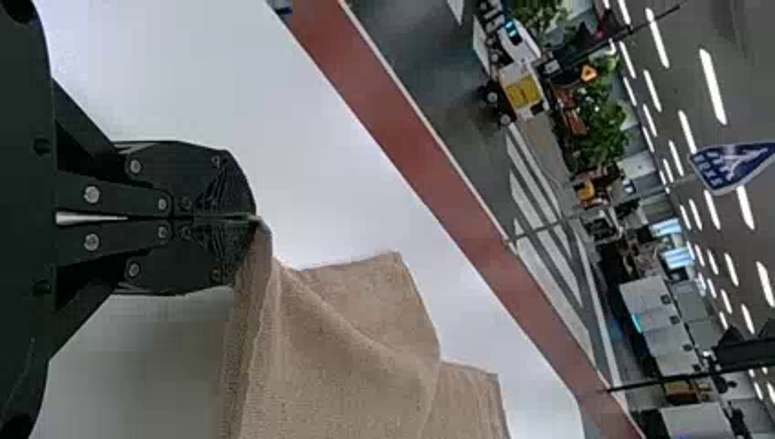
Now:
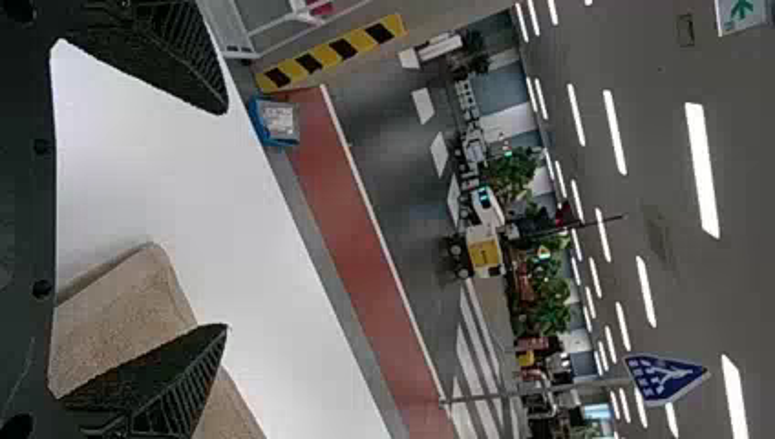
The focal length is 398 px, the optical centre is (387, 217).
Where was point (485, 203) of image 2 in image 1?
[515, 39]
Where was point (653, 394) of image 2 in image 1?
[722, 182]
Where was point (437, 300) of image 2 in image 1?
[484, 153]
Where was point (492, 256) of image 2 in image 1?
[532, 93]
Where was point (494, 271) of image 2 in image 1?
[537, 109]
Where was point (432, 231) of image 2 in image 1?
[464, 84]
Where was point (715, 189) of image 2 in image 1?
out of view
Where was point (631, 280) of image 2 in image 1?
[695, 82]
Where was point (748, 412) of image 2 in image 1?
out of view
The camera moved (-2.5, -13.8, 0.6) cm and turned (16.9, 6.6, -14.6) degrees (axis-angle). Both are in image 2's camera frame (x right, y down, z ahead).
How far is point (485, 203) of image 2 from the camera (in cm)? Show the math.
Match in image 1: (515, 39)
Lens distortion: small
Corrected for the turn = (515, 39) rotated by (-16.9, -6.6, 14.6) degrees = (482, 197)
Shift in y = 197 - 203 = -6 px, too small to triangulate
Depth by eye ≈ 739.1 cm
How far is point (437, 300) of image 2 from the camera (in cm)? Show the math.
Match in image 1: (484, 153)
Lens distortion: small
Corrected for the turn = (484, 153) rotated by (-16.9, -6.6, 14.6) degrees = (435, 291)
Shift in y = 291 - 300 = -9 px, too small to triangulate
Depth by eye ≈ 434.0 cm
